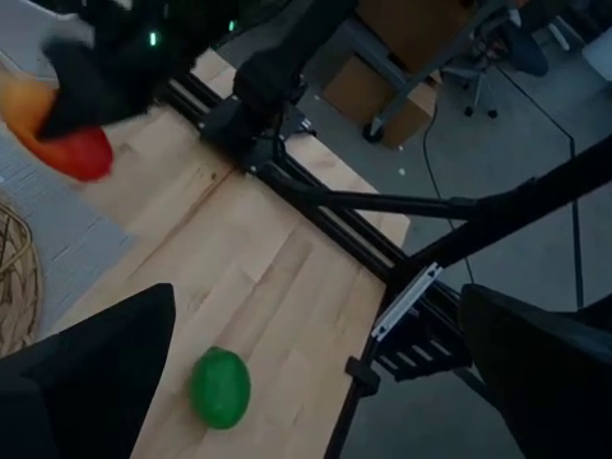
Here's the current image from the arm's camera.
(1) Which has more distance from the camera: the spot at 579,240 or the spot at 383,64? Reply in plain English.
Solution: The more distant is the spot at 579,240.
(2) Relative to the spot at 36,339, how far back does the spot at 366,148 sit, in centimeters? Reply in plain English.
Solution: About 207 cm.
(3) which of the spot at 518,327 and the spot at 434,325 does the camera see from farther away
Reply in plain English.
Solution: The spot at 434,325 is more distant.
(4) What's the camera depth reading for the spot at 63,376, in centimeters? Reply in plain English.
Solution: 6 cm.
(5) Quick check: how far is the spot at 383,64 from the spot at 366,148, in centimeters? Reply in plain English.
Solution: The distance is about 48 cm.
